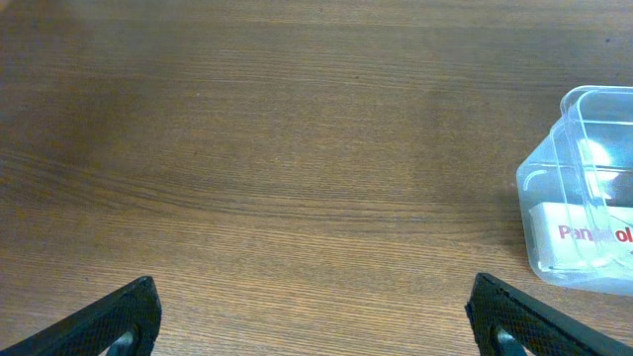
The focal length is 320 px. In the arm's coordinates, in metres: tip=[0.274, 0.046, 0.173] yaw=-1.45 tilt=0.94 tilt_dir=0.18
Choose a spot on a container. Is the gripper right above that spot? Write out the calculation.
Container: at (575, 174)
Spot straight below the gripper: (332, 325)
Error right in the image ≈ 0.169 m
Error up in the image ≈ 0.090 m
Image right, in the arm's axes = (cos(yaw), sin(yaw)) = (cos(-1.45), sin(-1.45)) = (0.121, -0.993)
Image up, in the arm's axes = (-sin(yaw), cos(yaw)) = (0.993, 0.121)
Move = error right * image right + error up * image up = 0.169 * (0.121, -0.993) + 0.090 * (0.993, 0.121) = (0.110, -0.157) m
Goal = tip + move = (0.274, 0.046) + (0.110, -0.157) = (0.384, -0.111) m
Distance to move = sqrt(0.110^2 + (-0.157)^2) = 0.192 m
Lined up (within 0.02 m)? 0.192 >= 0.02, so no
